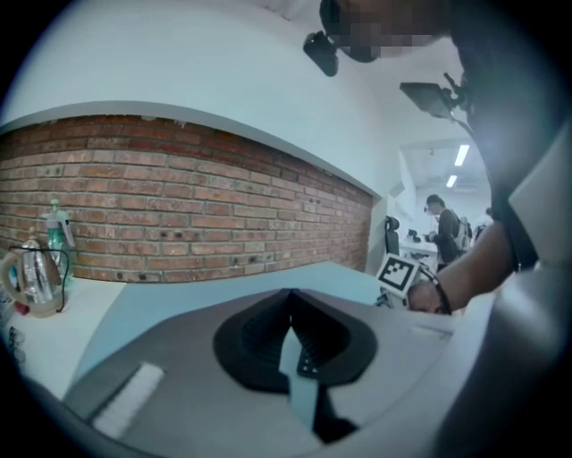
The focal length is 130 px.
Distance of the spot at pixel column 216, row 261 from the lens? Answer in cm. 55 cm.
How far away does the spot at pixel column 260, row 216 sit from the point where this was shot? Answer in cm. 66 cm.
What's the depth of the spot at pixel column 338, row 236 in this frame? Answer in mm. 1084 mm.
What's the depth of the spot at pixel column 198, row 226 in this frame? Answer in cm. 49 cm.
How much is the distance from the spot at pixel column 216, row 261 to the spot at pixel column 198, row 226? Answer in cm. 17 cm.
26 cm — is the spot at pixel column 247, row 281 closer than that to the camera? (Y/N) N.
